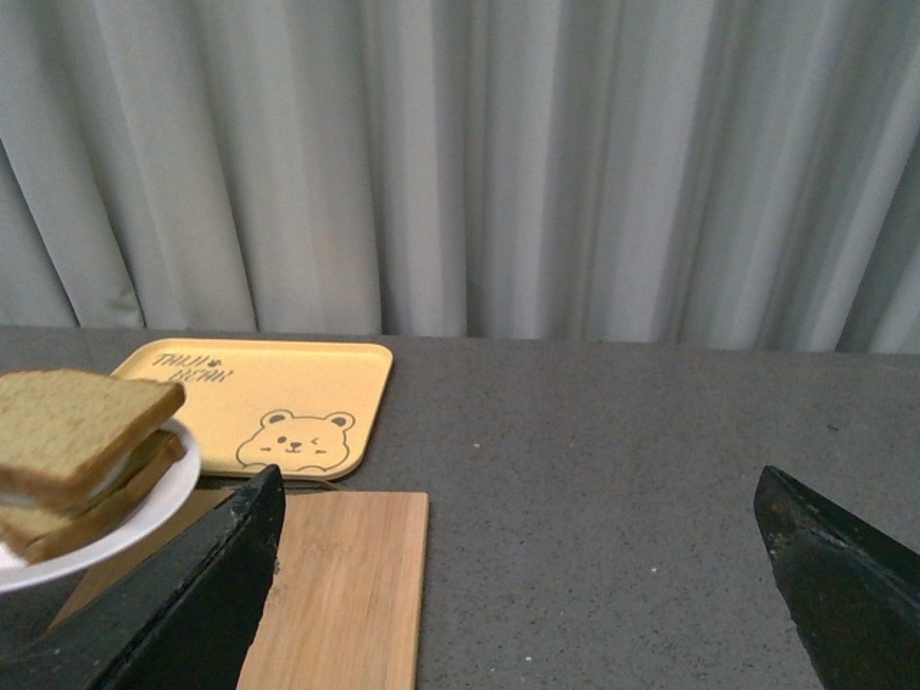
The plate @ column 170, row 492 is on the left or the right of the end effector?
left
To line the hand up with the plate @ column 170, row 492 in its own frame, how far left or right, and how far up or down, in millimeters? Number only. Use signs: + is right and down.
(-204, 204)
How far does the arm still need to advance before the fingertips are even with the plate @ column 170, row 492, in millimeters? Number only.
208
